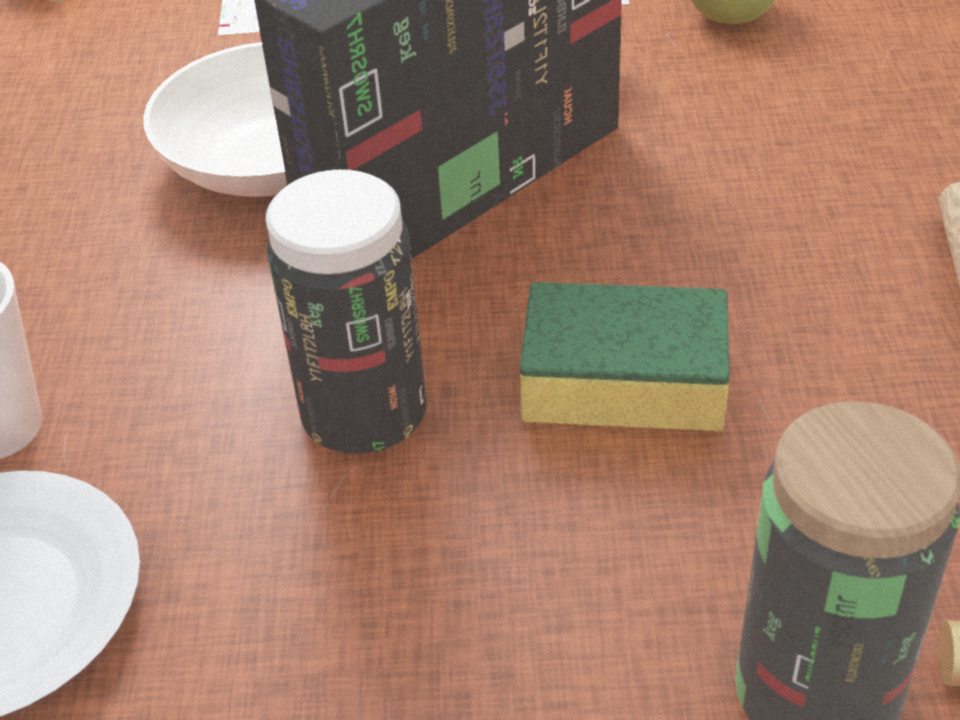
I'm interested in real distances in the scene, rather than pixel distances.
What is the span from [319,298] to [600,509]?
168 mm

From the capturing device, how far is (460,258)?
792 millimetres

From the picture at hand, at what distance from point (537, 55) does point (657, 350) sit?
20.9cm

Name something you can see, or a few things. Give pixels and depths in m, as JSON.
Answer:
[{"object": "sponge", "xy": [625, 356], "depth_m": 0.671}]

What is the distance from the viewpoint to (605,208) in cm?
81.9

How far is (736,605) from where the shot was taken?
61.0cm

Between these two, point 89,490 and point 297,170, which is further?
point 297,170

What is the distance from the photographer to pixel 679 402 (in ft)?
2.206

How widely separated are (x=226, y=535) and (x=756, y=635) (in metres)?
0.261

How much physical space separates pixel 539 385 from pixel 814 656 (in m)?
0.218

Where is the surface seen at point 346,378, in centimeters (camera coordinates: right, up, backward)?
(-6.3, -0.9, -64.2)

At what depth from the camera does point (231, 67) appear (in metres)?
0.896

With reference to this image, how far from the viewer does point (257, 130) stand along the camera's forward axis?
889 mm

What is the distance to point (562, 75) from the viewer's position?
80.9cm

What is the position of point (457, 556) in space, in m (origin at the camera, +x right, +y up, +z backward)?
(-0.010, -0.091, -0.637)

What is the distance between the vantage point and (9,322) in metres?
0.651

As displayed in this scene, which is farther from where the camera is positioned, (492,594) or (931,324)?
(931,324)

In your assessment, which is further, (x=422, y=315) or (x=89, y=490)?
(x=422, y=315)
